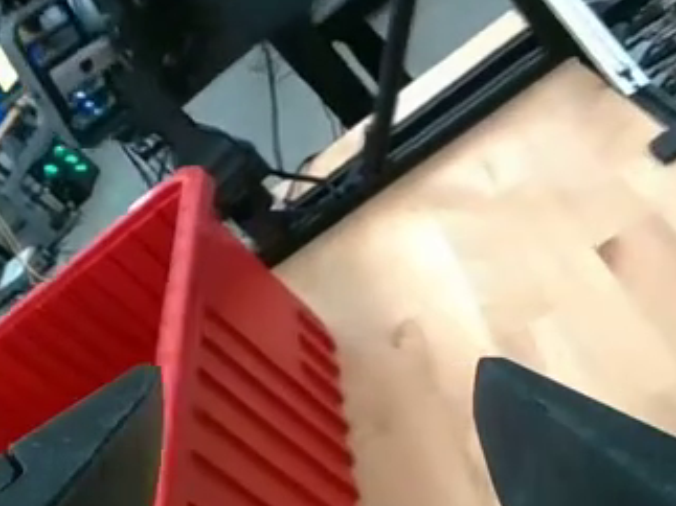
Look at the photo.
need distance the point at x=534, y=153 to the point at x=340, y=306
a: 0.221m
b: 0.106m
a

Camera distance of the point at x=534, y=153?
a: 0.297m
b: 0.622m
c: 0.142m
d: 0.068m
b

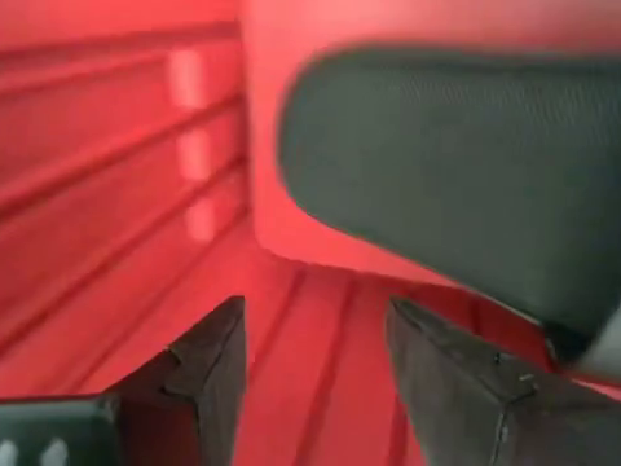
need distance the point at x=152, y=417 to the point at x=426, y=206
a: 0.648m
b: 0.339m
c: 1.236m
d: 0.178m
d

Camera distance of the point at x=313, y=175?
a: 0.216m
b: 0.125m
a

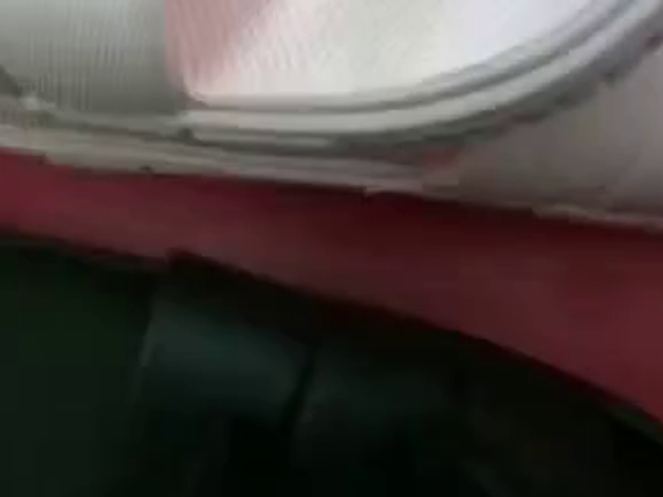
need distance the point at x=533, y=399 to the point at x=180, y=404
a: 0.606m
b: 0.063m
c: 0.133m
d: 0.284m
b

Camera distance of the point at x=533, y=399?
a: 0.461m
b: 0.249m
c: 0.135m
c

